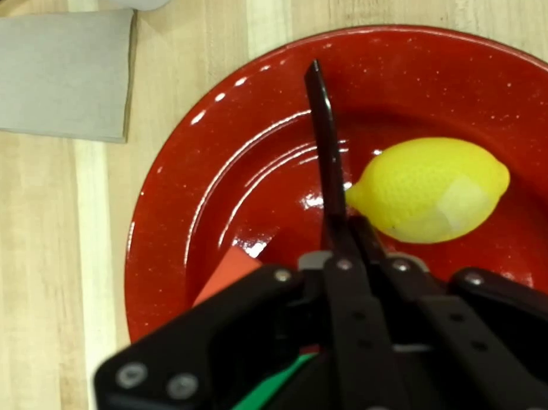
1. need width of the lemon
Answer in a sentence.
The lemon measures 4.7 centimeters across.
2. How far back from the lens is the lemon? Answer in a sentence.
The distance between the lens and the lemon is 16.6 centimeters.
